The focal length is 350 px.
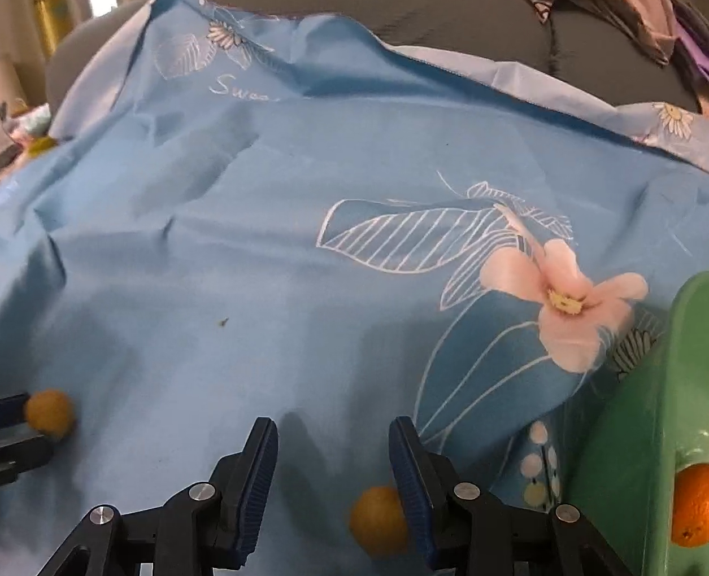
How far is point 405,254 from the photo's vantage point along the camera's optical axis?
16.6 cm

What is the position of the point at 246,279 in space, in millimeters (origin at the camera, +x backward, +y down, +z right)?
(-168, -5, -54)

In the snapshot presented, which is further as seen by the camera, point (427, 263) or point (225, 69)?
point (225, 69)

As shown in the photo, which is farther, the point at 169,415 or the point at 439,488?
the point at 169,415

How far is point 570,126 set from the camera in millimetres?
332

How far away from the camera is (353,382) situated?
0.140 meters

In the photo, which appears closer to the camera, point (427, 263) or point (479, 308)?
point (479, 308)

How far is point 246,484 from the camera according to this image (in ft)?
0.242

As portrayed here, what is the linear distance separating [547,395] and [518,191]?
0.563 feet

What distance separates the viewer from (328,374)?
14.3cm

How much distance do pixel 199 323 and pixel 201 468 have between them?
0.238 feet

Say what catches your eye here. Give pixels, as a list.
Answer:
- green bowl (617, 491)

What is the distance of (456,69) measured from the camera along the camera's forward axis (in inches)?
12.80

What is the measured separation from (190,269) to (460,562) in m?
0.175

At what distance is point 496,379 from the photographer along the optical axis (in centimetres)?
11.4

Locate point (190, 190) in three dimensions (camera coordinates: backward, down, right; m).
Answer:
(-0.197, -0.065, -0.101)

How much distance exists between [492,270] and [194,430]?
146 mm

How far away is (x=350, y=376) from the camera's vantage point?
0.465ft
